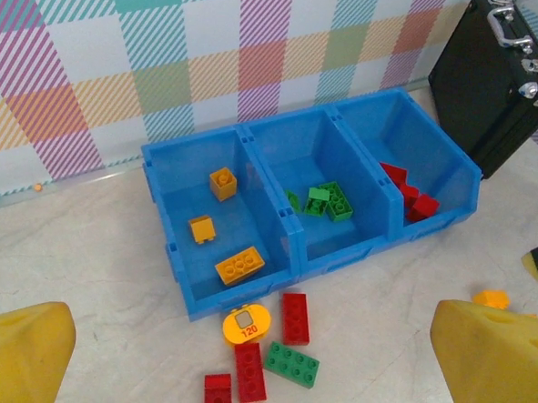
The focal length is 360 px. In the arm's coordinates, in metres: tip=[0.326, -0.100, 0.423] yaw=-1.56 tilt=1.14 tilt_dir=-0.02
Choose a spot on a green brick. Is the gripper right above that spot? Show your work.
Green brick: pixel (291, 365)
Going straight down, the gripper lands: below the image
Gap right in the image: about 0.074 m
Gap up in the image: about 0.073 m
Image right, in the arm's axes = (cos(yaw), sin(yaw)) = (cos(-1.56), sin(-1.56)) = (0.011, -1.000)
Image up, in the arm's axes = (-sin(yaw), cos(yaw)) = (1.000, 0.011)
Move = gap right * image right + gap up * image up = 0.074 * (0.011, -1.000) + 0.073 * (1.000, 0.011) = (0.074, -0.073) m
Target = tip + move = (0.326, -0.100) + (0.074, -0.073) = (0.400, -0.173) m
Distance to move = sqrt(0.074^2 + (-0.073)^2) = 0.104 m
Lined up (within 0.02 m)? 0.104 >= 0.02, so no
